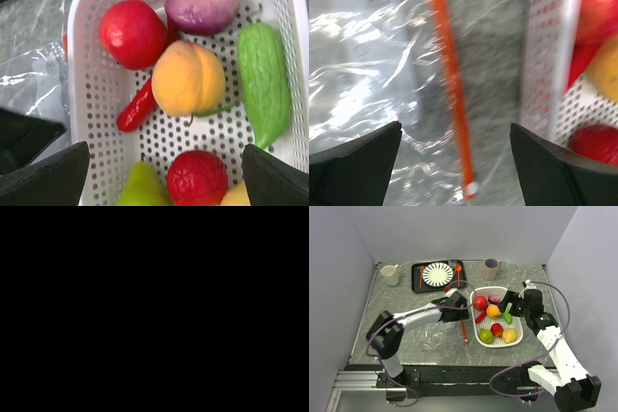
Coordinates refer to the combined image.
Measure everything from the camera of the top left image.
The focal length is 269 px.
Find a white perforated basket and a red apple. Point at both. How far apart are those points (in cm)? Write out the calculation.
White perforated basket: at (86, 42), depth: about 29.5 cm
Red apple: at (132, 33), depth: about 28.3 cm
Difference across the image: about 5.4 cm
Depth difference = 29.5 - 28.3 = 1.2 cm
Total distance = sqrt(difference across the image^2 + depth difference^2) = sqrt(5.4^2 + 1.2^2) = 5.5 cm
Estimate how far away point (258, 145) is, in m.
0.263
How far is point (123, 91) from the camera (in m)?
0.335
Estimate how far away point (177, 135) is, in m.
0.333
